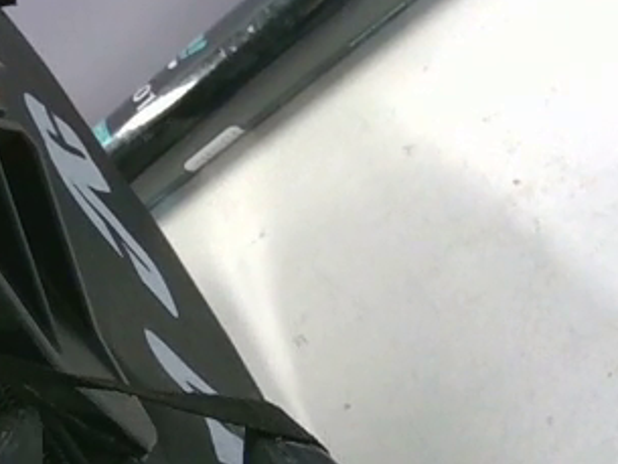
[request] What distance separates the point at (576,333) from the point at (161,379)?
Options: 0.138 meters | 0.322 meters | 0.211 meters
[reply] 0.211 meters
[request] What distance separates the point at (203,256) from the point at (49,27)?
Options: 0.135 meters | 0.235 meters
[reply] 0.235 meters
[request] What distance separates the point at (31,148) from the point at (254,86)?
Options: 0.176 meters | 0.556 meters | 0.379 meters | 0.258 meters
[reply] 0.379 meters
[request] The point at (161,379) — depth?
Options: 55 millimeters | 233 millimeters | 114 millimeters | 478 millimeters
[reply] 233 millimeters
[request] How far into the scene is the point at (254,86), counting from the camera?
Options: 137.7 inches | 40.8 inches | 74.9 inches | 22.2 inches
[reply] 22.2 inches
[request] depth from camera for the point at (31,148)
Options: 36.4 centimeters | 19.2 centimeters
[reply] 19.2 centimeters
